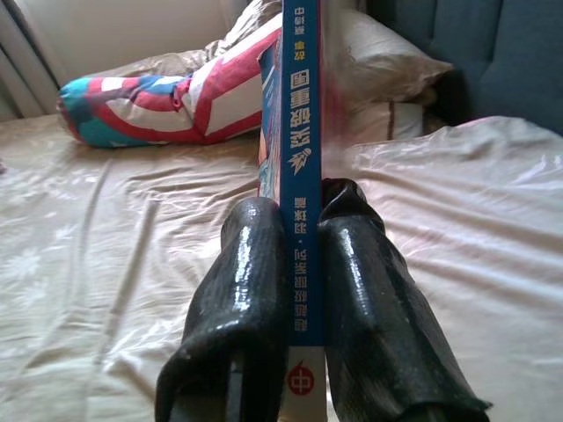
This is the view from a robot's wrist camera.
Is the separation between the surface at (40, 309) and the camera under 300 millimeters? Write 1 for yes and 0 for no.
0
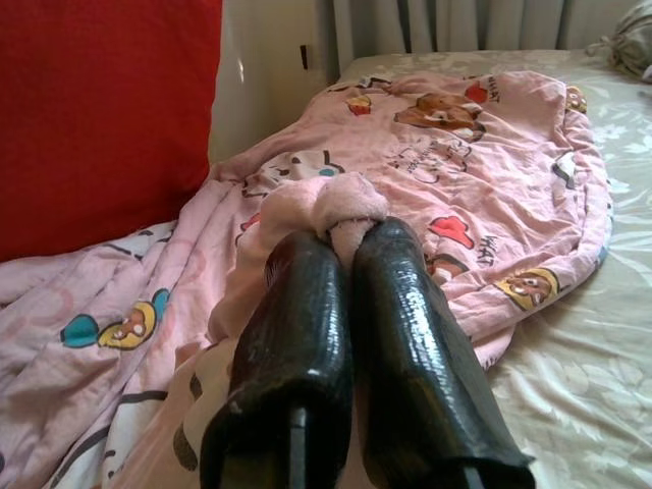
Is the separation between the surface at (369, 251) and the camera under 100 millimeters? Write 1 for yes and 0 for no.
1
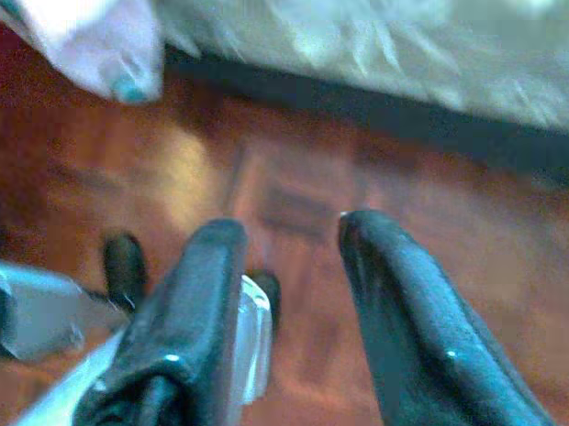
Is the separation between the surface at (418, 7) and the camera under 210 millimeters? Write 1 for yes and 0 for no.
0
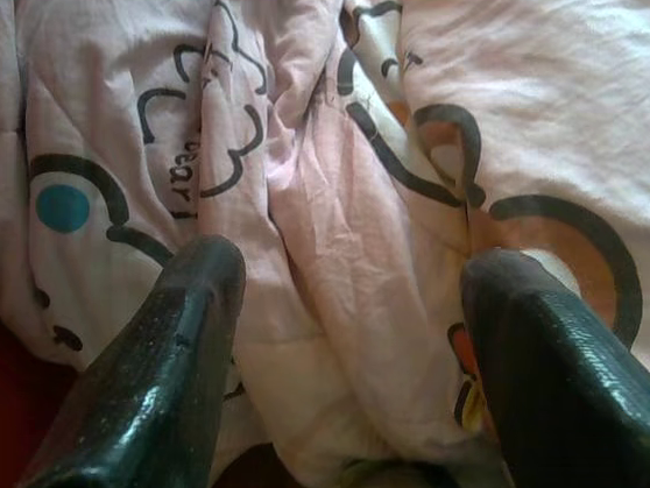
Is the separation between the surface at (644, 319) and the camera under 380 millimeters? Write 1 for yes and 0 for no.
1
